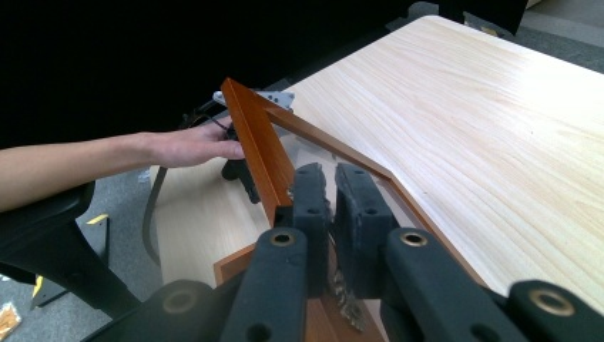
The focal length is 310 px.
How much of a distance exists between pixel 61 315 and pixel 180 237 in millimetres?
1257

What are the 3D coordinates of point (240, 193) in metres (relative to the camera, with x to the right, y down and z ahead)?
(-0.088, 0.032, 0.442)

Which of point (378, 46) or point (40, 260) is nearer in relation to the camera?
point (40, 260)

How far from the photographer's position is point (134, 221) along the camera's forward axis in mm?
1496

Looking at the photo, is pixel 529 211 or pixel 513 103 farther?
pixel 513 103

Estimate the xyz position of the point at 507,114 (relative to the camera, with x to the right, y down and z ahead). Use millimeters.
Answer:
(263, -71, 392)

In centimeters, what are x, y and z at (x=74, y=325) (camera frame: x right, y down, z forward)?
(-88.3, 60.4, 119.7)

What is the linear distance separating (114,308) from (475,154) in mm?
632

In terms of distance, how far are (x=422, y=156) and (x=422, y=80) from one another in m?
0.156

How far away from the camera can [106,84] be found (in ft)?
2.194

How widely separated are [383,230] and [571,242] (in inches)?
12.08

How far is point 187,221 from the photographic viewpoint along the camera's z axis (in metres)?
0.435

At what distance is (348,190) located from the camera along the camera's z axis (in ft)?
0.300

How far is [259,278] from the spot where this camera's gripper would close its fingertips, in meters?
0.057

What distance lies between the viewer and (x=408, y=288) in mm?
62

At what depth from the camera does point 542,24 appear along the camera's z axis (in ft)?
4.986

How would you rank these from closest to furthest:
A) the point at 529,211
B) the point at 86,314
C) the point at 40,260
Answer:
the point at 529,211, the point at 40,260, the point at 86,314

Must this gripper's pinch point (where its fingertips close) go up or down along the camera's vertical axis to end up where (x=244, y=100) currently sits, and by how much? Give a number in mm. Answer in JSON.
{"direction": "up", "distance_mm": 57}

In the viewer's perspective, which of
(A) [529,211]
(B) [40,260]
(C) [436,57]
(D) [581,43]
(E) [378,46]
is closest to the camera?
(A) [529,211]

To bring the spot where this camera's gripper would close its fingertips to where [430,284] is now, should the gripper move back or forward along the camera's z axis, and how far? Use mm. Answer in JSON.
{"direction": "back", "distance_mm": 55}

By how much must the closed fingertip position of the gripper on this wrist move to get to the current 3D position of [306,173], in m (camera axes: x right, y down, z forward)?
(-0.007, -0.006, 0.002)

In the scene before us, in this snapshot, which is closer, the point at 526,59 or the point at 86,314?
the point at 526,59

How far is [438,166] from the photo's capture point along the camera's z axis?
0.375 meters

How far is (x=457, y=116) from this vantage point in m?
0.414

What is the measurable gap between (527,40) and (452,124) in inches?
59.46

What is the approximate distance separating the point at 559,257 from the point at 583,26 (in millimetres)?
1740

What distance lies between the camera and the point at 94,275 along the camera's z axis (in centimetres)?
49.7
